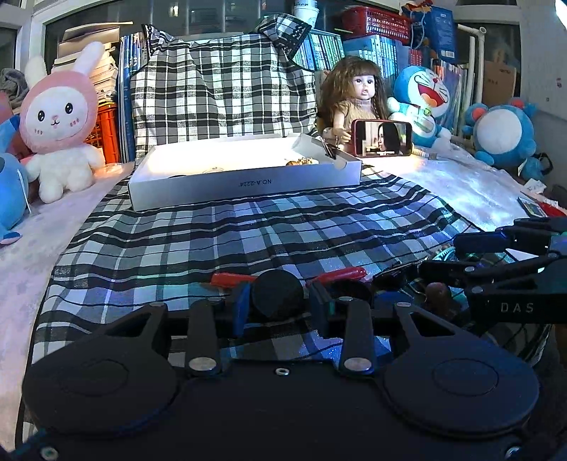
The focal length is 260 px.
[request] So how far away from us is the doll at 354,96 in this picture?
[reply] 52.7 centimetres.
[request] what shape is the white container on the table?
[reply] it's a shallow rectangular box.
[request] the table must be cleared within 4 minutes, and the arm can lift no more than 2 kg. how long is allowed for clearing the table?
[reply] 4 minutes
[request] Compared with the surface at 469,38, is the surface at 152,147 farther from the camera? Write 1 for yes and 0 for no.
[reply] 0
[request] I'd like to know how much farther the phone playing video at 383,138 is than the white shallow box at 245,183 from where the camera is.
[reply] 20.8 centimetres.
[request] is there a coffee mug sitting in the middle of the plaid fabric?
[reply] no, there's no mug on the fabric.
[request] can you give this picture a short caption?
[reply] a gripper faces a plaid-covered table with a white box, surrounded by plush toys, a doll and books.
